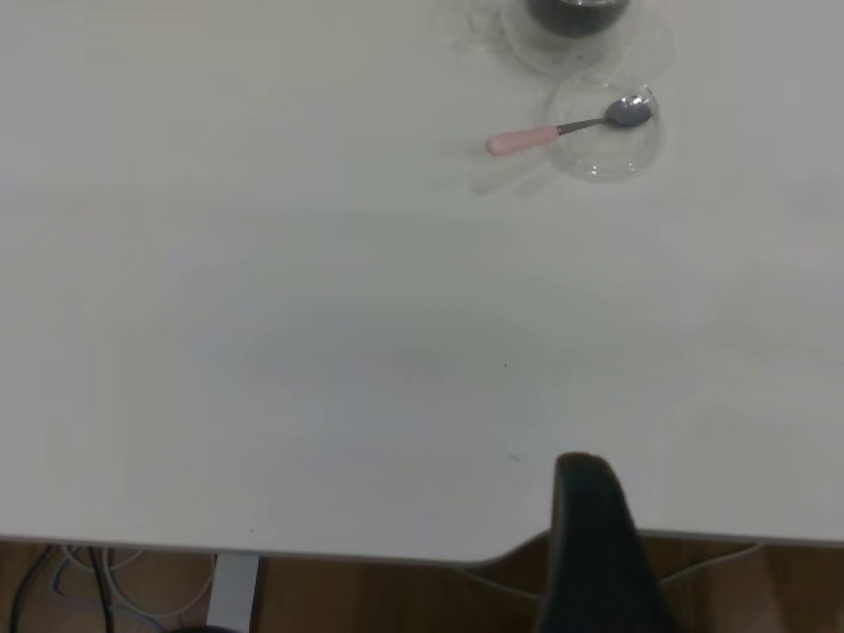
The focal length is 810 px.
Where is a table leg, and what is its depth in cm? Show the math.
Pixel: (231, 592)
Opposite edges: (211, 588), (253, 594)
Size in the image = √((253 − 211)² + (594 − 588)²) = 42 px
Physical size ≈ 6.3 cm
Depth = focal length × physical size ÷ size in the image = 810 × 6.3 ÷ 42 = 121.5 cm
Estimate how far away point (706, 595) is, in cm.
127.7
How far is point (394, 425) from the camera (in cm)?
47.4
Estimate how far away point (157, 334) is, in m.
0.49
